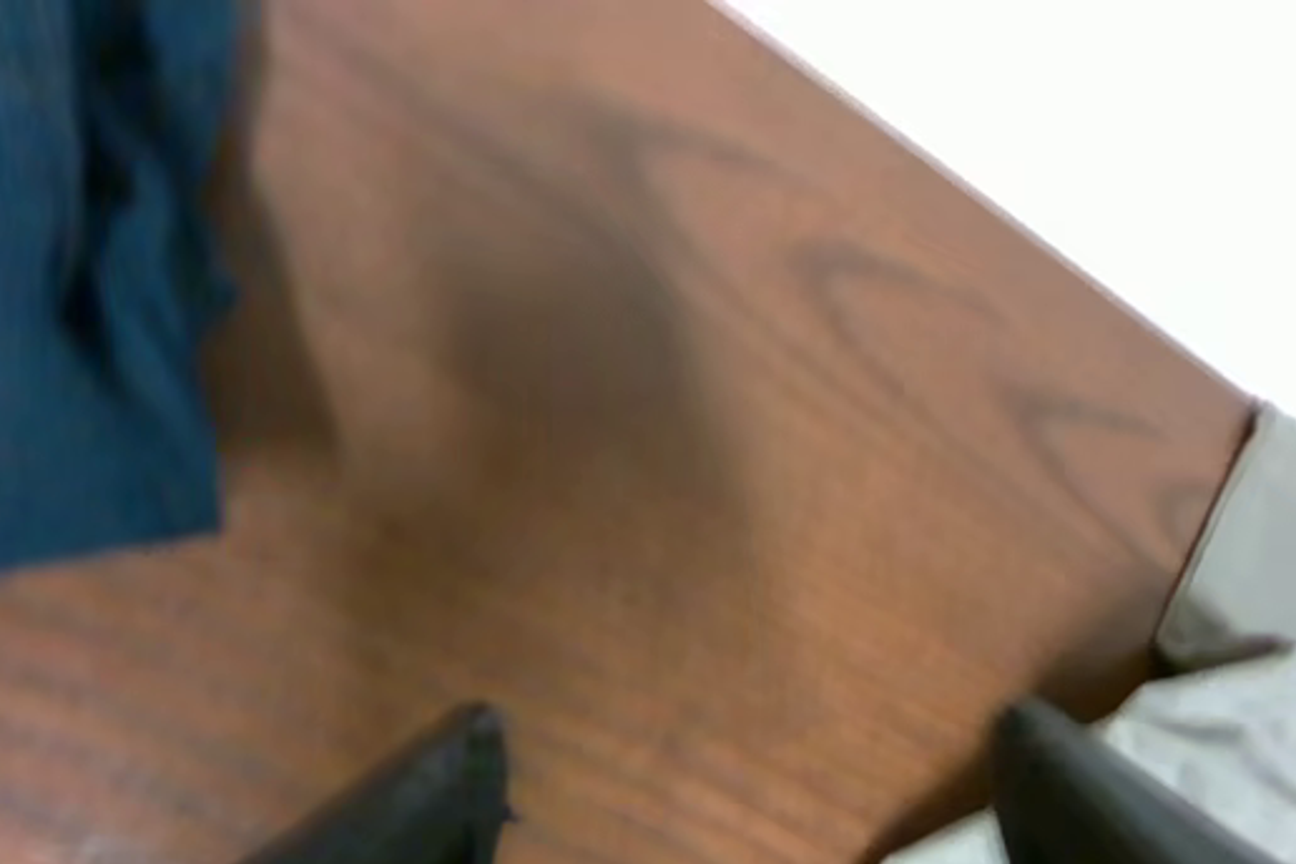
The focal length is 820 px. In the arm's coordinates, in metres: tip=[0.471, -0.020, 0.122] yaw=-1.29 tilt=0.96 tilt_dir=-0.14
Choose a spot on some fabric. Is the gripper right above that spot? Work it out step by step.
Fabric: pixel (94, 428)
Going straight down, the gripper lands at: (471, 763)
Offset right in the picture ~ -0.079 m
Offset up in the picture ~ 0.044 m
Picture right, in the arm's axes = (cos(yaw), sin(yaw)) = (cos(-1.29), sin(-1.29)) = (0.277, -0.961)
Picture up, in the arm's axes = (-sin(yaw), cos(yaw)) = (0.961, 0.277)
Move = offset right * picture right + offset up * picture up = -0.079 * (0.277, -0.961) + 0.044 * (0.961, 0.277) = (0.020, 0.088) m
Target = tip + move = (0.471, -0.020) + (0.020, 0.088) = (0.491, 0.068) m
Distance to move = sqrt(0.020**2 + 0.088**2) = 0.090 m
Lined up (within 0.02 m)? 0.090 >= 0.02, so no
